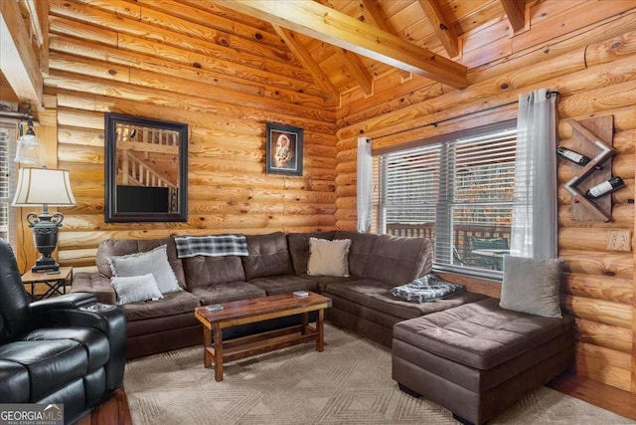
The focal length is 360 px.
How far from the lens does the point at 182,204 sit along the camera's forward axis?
4.02 metres

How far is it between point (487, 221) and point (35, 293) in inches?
162

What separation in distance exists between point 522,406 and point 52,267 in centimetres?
371

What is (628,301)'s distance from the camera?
8.13 feet

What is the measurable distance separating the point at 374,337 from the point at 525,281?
132cm

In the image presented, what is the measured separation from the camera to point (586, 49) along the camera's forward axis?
8.80ft

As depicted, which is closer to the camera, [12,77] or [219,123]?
[12,77]

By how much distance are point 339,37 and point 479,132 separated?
168cm

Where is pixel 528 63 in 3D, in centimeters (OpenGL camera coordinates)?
(180, 128, -305)

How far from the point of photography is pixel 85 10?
11.5 feet

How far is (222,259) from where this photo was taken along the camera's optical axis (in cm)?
393

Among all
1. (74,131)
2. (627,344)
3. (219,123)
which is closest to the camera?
(627,344)

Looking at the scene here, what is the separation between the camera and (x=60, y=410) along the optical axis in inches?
74.4

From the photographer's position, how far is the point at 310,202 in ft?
16.7

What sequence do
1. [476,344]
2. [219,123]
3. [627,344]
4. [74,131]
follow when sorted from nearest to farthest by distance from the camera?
[476,344], [627,344], [74,131], [219,123]

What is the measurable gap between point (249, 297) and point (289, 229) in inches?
64.7

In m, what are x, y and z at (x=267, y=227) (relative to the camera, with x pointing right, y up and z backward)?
(-0.66, -0.20, -4.71)

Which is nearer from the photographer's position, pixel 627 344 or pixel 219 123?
pixel 627 344

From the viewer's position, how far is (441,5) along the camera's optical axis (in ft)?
11.2

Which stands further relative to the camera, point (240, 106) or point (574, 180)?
point (240, 106)

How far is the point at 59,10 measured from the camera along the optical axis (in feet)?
11.2

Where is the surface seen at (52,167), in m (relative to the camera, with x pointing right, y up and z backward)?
(-2.51, 0.42, -3.36)

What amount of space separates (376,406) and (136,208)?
3030 millimetres
